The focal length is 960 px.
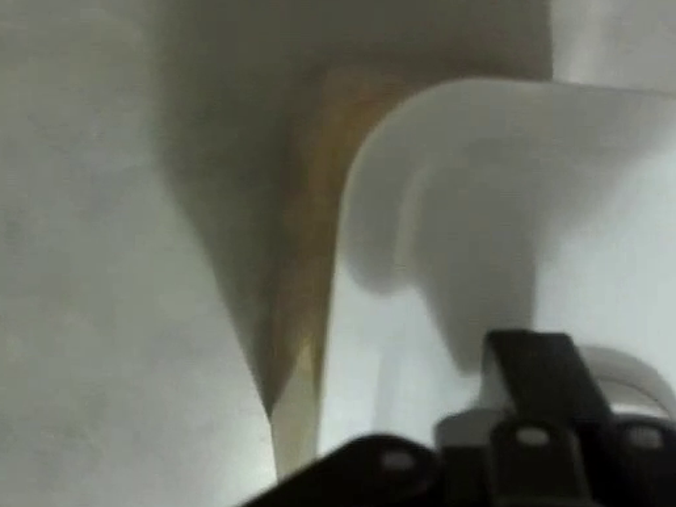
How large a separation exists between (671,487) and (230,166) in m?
0.236

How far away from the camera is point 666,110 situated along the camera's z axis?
0.170 m

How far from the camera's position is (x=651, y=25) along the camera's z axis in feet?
1.090

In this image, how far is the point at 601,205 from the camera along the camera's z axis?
6.88 inches

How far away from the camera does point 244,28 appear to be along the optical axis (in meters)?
0.317

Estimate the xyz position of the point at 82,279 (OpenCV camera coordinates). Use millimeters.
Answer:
(-88, 9, 333)

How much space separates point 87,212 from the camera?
0.327m

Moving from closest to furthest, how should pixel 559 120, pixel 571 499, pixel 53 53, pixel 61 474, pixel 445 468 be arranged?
pixel 571 499
pixel 445 468
pixel 559 120
pixel 53 53
pixel 61 474

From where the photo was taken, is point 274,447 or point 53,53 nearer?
point 53,53

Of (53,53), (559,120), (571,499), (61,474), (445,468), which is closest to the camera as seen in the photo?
(571,499)

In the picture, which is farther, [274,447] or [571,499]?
[274,447]

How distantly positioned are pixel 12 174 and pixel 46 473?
11.0 centimetres

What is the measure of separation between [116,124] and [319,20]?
0.246 feet

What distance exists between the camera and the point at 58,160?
32.2cm

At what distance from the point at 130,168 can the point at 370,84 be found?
85 millimetres

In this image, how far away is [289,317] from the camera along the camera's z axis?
0.344 meters

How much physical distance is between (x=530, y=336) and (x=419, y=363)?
2.7 cm

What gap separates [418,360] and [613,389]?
0.038 metres

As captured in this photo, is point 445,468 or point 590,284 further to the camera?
point 590,284

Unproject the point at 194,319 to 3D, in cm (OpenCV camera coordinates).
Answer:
(-5.0, 2.4, 34.2)

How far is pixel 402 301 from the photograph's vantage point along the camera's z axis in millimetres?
177

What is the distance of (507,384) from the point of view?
147 millimetres

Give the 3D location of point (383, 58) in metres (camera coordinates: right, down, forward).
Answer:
(0.016, -0.065, 0.325)
